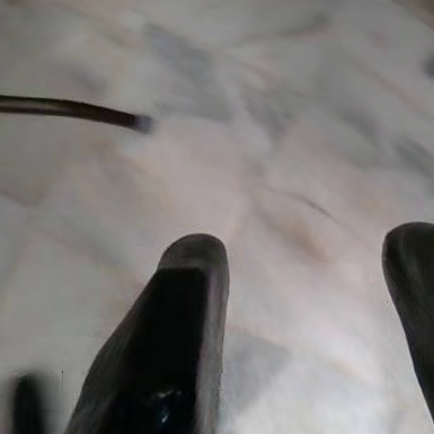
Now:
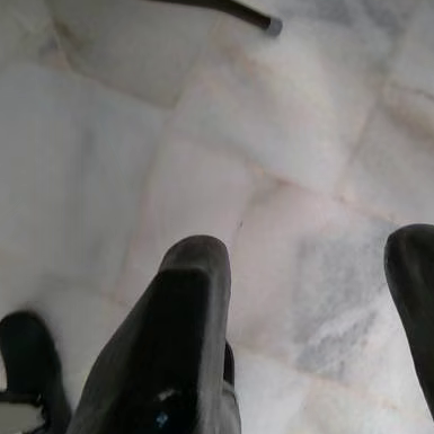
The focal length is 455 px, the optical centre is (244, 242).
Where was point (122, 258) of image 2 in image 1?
out of view
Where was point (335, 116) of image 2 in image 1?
[207, 220]
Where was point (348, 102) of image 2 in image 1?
[222, 204]
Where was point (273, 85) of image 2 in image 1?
[144, 184]
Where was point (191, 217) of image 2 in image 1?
[48, 322]
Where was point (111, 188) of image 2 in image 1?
out of view
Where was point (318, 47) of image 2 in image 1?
[194, 146]
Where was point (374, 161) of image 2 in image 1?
[245, 269]
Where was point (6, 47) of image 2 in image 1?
out of view
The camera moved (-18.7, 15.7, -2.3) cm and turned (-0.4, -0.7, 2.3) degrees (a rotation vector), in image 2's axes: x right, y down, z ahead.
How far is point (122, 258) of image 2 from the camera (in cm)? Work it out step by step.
Same point in image 1: out of view, so can't triangulate
Depth ~ 65.5 cm
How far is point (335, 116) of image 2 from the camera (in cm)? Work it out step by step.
Same point in image 1: (207, 220)
Lens distortion: small
Corrected for the turn = (207, 220) rotated by (0.4, 0.7, -2.3) degrees = (212, 218)
Disparity in x = 212 - 335 = -123 px
Pixels from centre = 212 - 244 = -32 px
Depth = (focal length * move right - pixels from centre * move ahead) / disparity = (455 * (-18.7) - (-32) * (-2.3)) / (-123) = (-8508.5 - 73.6) / (-123) = -8582.1 / (-123) = 69.8 cm
